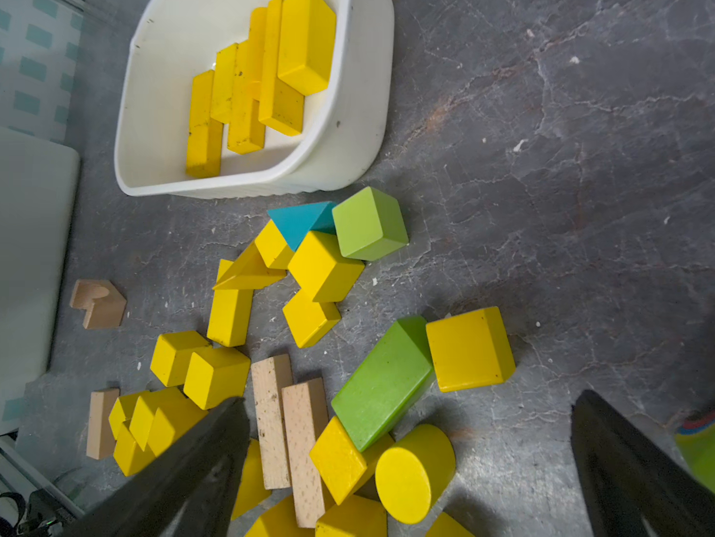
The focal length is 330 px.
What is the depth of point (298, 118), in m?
0.252
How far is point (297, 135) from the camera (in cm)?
25.7
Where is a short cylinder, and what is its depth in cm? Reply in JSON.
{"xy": [414, 474], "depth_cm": 15.0}
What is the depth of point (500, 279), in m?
0.172
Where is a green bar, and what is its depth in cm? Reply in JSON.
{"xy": [383, 382], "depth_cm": 16.4}
